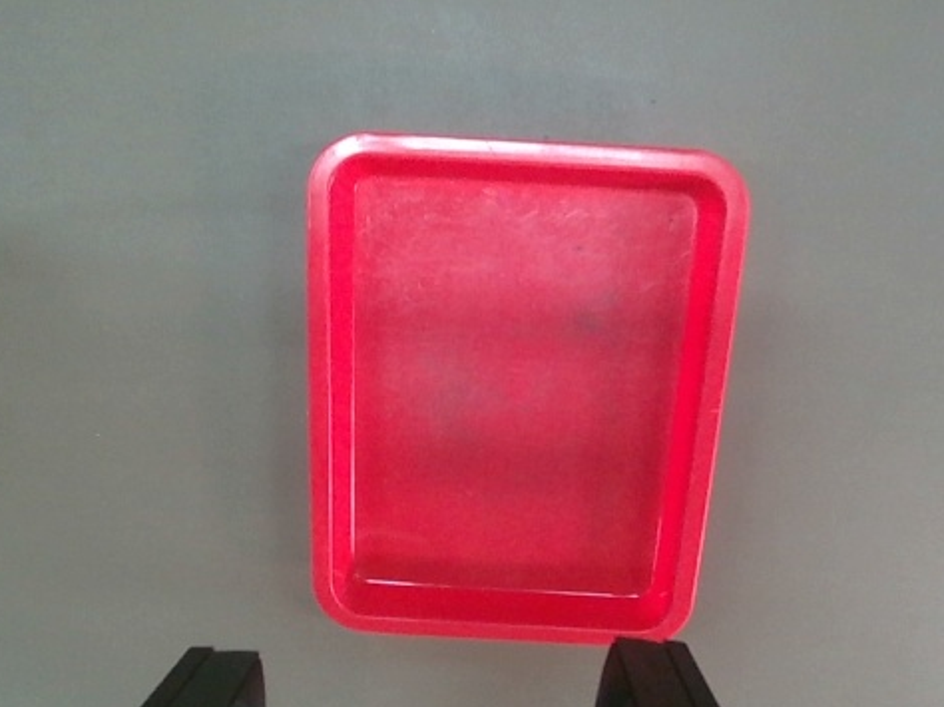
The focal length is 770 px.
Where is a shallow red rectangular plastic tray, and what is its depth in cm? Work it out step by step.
Pixel: (524, 301)
Edge pixels: (504, 636), (531, 143)
Span in pixels = sqrt((531 - 504)^2 + (636 - 143)^2) = 494 px
Real span: about 33.1 cm
Depth = focal length * real span / span in pixels = 770 * 33.1 / 494 = 51.6 cm
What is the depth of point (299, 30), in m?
0.462
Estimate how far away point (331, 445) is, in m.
0.511
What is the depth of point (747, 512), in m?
0.541
